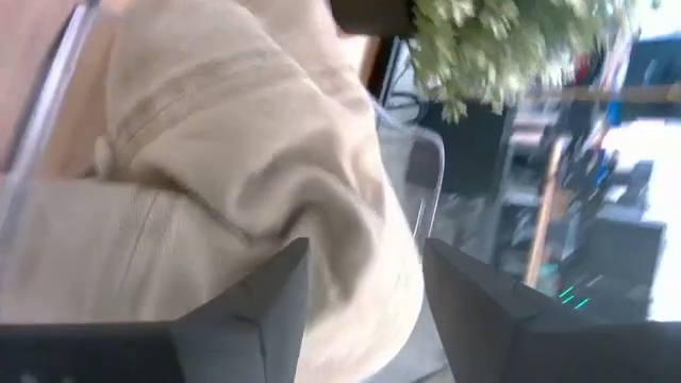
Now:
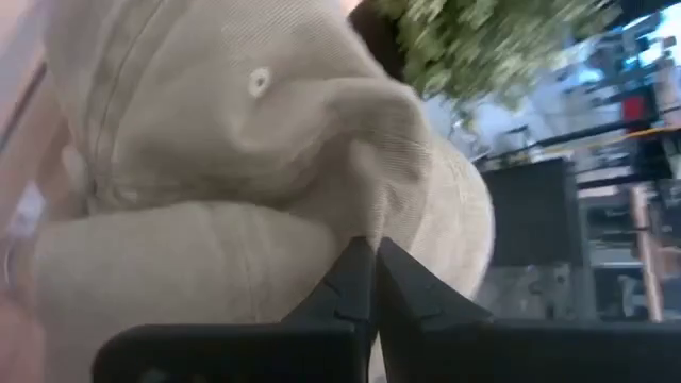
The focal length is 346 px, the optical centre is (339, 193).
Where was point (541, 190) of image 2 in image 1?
[481, 129]
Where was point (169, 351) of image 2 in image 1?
on the gripper
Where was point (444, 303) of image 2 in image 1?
on the gripper
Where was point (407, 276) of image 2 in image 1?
on the gripper
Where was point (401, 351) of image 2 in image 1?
on the gripper
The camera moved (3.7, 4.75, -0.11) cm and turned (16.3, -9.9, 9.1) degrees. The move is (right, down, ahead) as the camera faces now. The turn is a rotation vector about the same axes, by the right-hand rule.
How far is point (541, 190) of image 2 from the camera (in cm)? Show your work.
Same point in image 1: (481, 129)
Lens distortion: small
Corrected for the turn = (481, 129) rotated by (-16.3, 9.9, -9.1) degrees = (548, 199)
Disparity in y = 199 - 190 = 9 px, too small to triangulate
Depth by eye ≈ 212.9 cm
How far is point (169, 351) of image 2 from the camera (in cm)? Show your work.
Same point in image 1: it moves with the camera, so can't triangulate
Depth by eye ≈ 3.5 cm
